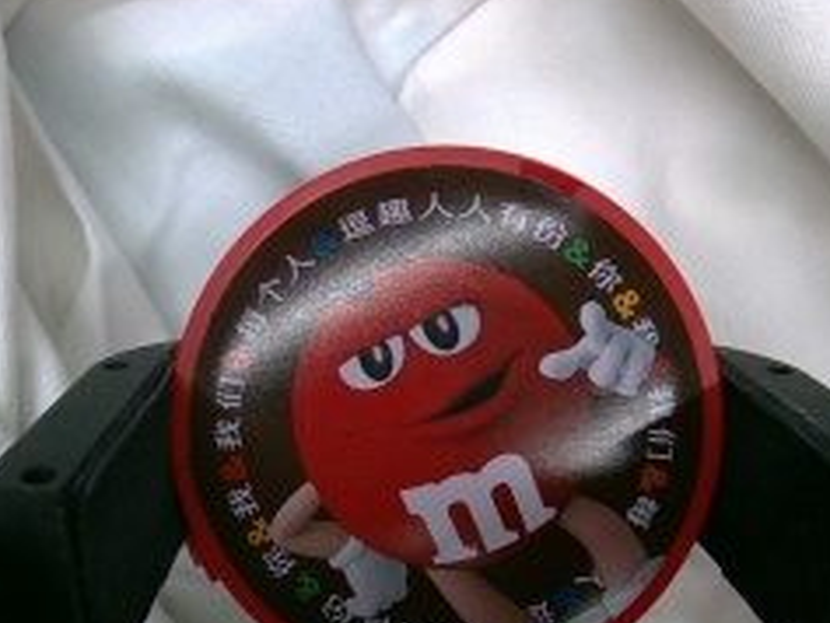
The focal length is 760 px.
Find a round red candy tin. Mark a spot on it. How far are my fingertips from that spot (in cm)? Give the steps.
Where the fingertips would meet: pixel (456, 409), depth ~ 11.2 cm
Round red candy tin: pixel (446, 418), depth ~ 8.9 cm
Ahead = object depth - fingertip depth = 8.9 - 11.2 = -2.3 cm
Right of the fingertips ~ -0.3 cm
Down from the fingertips ~ 0.1 cm
Total distance = sqrt(ahead**2 + right**2 + down**2) = sqrt((-2.3)**2 + (-0.3)**2 + 0.1**2) = 2.3 cm
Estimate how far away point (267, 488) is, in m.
0.090
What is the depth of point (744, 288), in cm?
15.7
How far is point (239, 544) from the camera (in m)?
0.090
